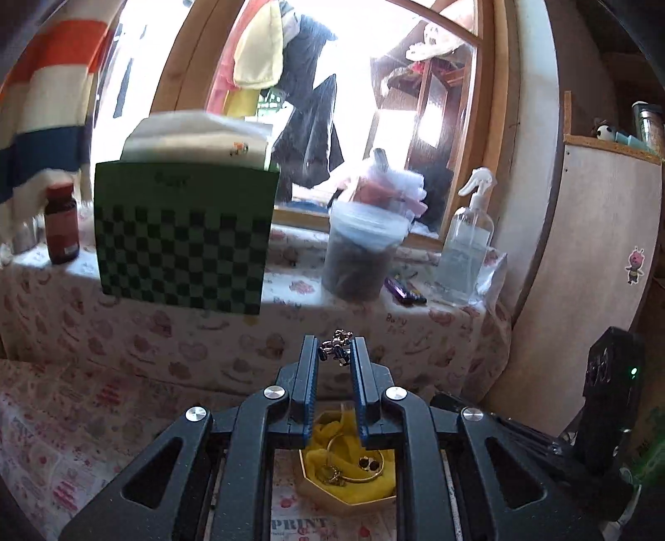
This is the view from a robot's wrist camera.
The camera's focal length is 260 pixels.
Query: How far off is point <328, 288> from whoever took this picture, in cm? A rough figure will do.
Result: It's roughly 31 centimetres from the lens.
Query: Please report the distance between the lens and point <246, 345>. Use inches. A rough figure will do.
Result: 11 inches from the camera.
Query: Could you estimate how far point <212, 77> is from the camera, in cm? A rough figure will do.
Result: 27 centimetres or so.
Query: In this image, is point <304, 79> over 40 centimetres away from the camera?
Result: yes
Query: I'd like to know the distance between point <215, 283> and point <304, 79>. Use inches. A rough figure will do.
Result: It's about 27 inches.
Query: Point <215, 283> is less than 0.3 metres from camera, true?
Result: yes
